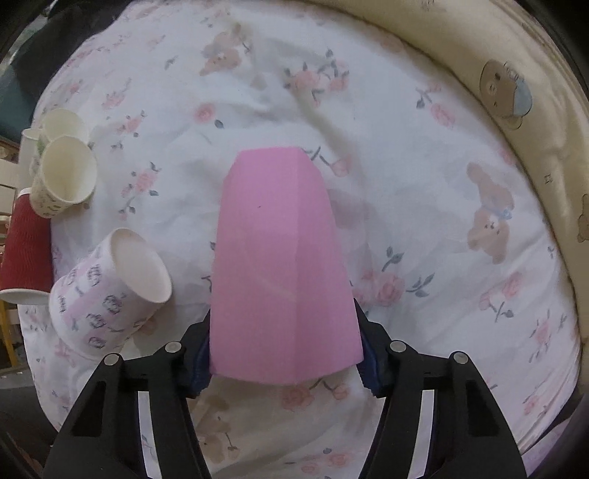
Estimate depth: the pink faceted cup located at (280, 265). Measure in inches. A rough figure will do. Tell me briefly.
Estimated at 3 inches.
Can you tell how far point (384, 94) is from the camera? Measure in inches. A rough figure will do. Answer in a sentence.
Point (384, 94) sits about 5 inches away.
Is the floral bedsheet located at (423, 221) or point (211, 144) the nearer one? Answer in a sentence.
The floral bedsheet located at (423, 221) is the nearer one.
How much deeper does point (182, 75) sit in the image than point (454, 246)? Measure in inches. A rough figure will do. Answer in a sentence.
Point (182, 75) is 2 inches farther back.
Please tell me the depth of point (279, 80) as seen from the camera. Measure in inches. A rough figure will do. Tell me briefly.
Close to 6 inches.
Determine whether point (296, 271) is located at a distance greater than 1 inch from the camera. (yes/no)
Yes
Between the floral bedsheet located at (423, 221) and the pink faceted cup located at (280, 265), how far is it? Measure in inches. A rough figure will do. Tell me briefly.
Roughly 4 inches.
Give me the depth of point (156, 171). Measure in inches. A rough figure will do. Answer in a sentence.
The camera is 6 inches from point (156, 171).
